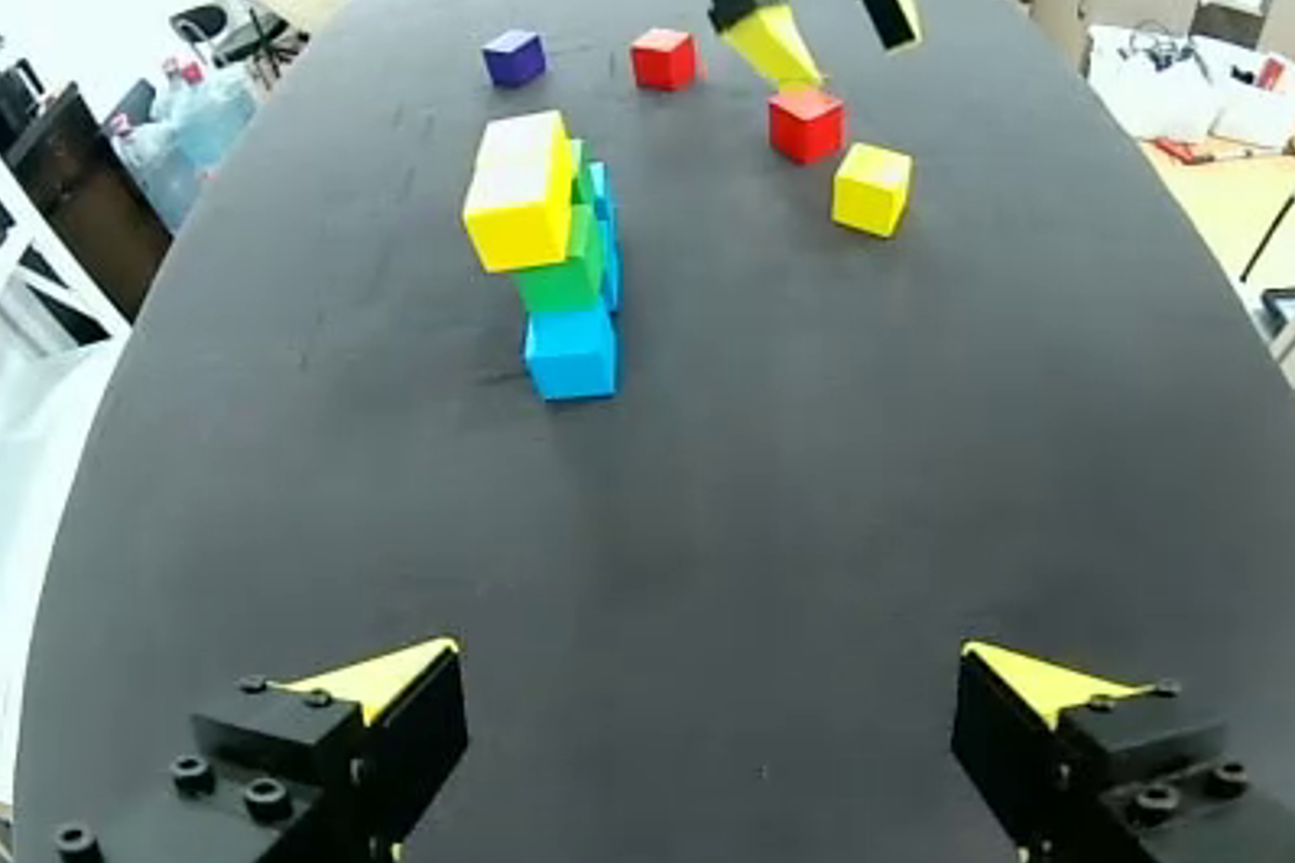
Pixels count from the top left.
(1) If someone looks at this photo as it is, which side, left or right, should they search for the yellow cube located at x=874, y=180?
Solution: Right
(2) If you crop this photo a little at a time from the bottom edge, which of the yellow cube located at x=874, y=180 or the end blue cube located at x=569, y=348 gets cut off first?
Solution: The end blue cube
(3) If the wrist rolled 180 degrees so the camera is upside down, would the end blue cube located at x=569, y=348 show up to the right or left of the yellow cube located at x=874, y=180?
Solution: Right
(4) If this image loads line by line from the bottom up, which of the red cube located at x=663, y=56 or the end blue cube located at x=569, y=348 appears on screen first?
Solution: The end blue cube
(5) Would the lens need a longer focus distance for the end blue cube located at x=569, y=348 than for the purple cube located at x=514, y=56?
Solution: No
